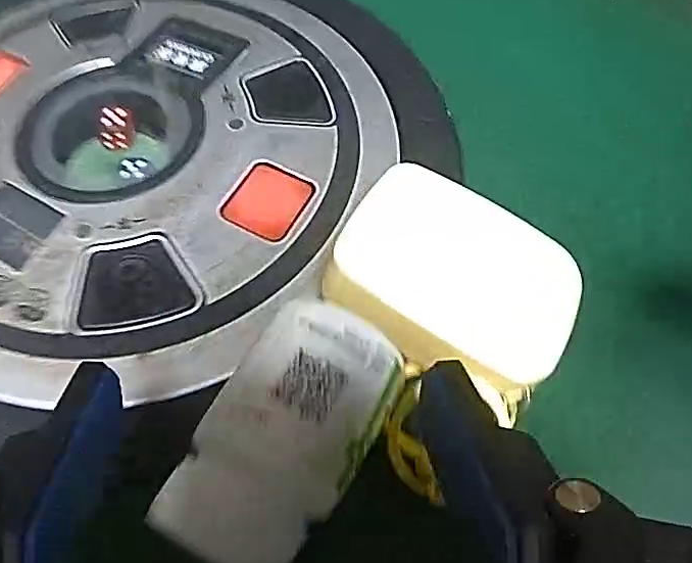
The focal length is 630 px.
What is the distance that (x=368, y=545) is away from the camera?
0.141m

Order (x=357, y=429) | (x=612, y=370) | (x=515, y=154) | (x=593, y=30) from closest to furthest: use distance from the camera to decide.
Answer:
1. (x=357, y=429)
2. (x=612, y=370)
3. (x=515, y=154)
4. (x=593, y=30)

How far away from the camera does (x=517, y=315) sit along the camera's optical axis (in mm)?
151

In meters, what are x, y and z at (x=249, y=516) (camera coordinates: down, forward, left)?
(0.048, 0.120, 0.018)

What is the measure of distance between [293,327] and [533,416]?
71 mm

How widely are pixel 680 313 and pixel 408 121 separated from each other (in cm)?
11.3

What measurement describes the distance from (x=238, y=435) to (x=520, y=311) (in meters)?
0.074

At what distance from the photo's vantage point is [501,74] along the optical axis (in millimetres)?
234

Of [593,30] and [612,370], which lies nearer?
[612,370]

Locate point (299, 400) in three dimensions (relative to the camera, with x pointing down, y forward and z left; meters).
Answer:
(0.025, 0.129, 0.009)

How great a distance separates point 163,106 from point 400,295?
113 millimetres

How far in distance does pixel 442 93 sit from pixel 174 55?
0.102 metres

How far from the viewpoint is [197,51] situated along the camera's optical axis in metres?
0.222

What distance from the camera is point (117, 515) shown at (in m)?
0.136

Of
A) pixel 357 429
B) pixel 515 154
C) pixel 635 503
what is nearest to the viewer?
pixel 357 429

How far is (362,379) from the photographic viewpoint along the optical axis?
13.4 cm

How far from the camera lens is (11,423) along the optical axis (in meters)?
0.143

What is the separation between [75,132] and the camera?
0.640 feet

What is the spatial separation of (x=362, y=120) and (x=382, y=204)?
0.059 meters

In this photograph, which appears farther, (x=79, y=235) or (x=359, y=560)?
(x=79, y=235)

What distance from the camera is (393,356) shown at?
14.0 centimetres

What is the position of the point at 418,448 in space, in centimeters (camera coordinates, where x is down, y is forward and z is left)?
(3.9, 14.2, -1.7)

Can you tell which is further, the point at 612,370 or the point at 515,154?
the point at 515,154
